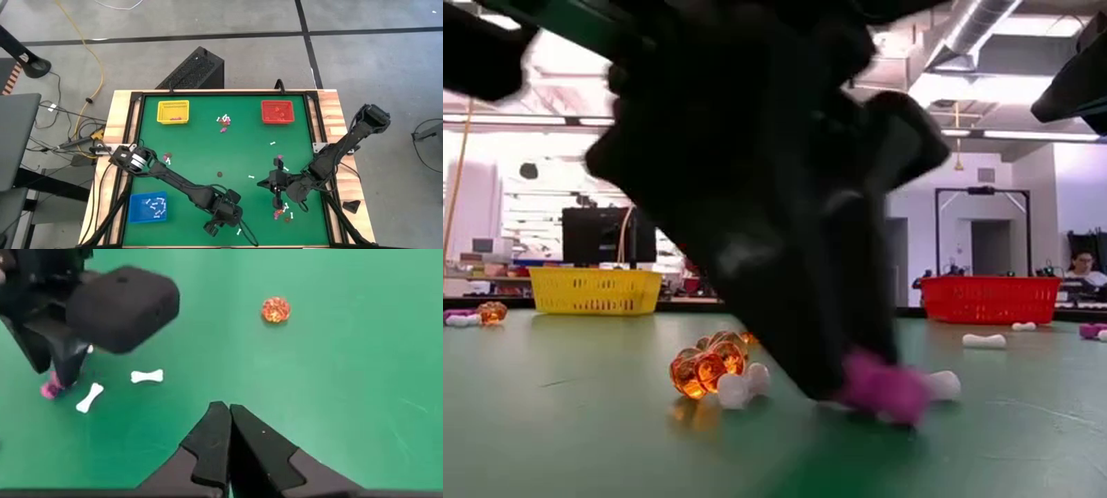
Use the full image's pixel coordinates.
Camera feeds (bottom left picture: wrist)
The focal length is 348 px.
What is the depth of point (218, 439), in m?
0.079
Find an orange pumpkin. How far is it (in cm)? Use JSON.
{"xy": [276, 309], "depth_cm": 30.1}
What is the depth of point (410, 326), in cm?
28.6
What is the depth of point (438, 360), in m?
0.265
